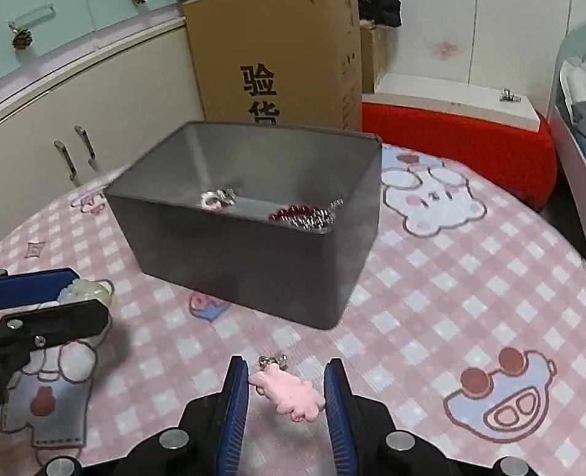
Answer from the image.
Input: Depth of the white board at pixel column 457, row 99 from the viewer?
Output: 1263 millimeters.
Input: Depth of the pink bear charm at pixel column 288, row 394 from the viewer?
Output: 126 millimeters.
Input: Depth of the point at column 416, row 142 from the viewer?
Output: 1329 millimeters.
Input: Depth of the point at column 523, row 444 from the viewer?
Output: 134 millimeters.
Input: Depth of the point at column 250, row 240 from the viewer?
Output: 172 millimeters.
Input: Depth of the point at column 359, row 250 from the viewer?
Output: 206 millimeters.
